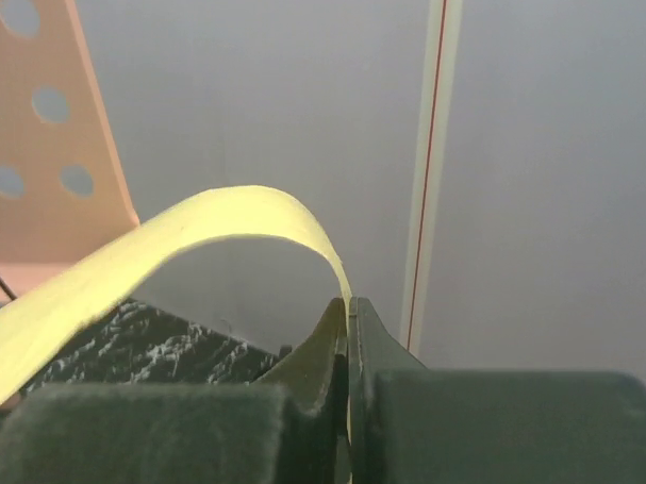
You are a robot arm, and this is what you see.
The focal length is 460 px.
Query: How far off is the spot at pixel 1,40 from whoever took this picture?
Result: It's about 0.240 m away.
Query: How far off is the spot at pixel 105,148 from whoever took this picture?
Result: It's about 0.260 m away.
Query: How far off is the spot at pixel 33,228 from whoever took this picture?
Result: It's about 0.291 m away.
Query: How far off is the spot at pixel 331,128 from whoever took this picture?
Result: It's about 0.590 m away.
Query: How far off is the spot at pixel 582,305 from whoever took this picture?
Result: It's about 0.517 m away.
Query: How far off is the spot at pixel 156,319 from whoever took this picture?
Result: It's about 0.943 m away.
